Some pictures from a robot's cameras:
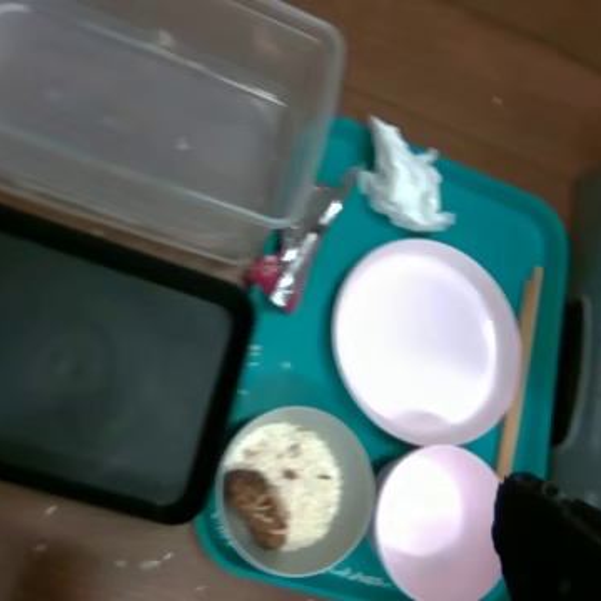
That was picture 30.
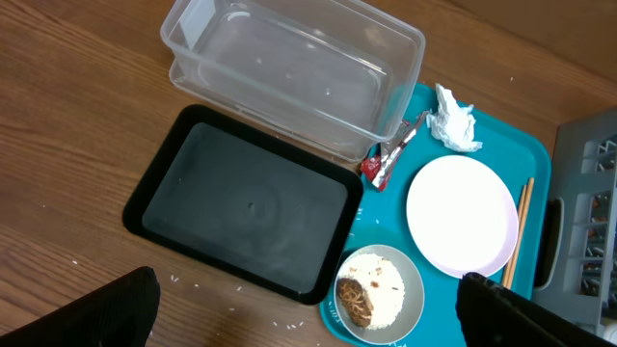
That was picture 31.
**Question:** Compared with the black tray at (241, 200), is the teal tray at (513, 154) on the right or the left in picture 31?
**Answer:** Right

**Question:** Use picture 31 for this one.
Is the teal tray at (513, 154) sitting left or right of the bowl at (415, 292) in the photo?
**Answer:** Right

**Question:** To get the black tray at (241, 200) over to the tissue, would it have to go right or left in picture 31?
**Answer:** Right

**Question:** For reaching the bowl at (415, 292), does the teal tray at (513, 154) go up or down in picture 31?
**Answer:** Down

